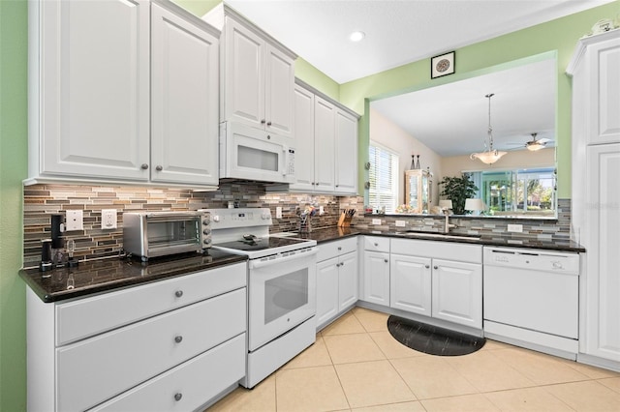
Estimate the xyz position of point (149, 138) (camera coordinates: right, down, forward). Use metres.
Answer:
(-0.92, -0.39, 1.61)

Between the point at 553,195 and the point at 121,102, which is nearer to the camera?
the point at 121,102

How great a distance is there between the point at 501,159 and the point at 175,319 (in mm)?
8991

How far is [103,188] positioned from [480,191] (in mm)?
8819

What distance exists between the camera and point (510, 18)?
259 cm

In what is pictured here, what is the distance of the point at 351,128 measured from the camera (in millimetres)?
3646

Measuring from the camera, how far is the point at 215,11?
202cm

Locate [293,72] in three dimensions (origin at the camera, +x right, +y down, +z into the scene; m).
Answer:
(-0.15, -1.20, 2.53)

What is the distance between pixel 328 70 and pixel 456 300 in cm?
296

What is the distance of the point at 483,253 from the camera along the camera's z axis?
8.13 ft

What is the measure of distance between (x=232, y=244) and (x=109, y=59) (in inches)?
53.7

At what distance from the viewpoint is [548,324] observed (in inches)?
87.7

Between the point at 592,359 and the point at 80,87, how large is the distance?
12.2ft

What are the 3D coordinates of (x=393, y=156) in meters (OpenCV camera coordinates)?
(1.67, -0.99, 5.62)

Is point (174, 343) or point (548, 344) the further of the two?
point (548, 344)

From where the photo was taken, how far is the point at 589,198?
2066 millimetres

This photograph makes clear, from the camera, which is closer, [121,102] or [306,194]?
[121,102]

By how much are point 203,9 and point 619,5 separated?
3392 millimetres

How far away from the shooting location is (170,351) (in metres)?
1.41

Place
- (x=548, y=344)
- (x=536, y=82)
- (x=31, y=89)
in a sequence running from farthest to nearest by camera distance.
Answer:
(x=536, y=82) > (x=548, y=344) > (x=31, y=89)

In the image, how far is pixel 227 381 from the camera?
5.52 feet

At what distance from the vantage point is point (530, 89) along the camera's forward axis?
159 inches

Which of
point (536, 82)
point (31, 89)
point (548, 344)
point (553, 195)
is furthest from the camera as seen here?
point (536, 82)
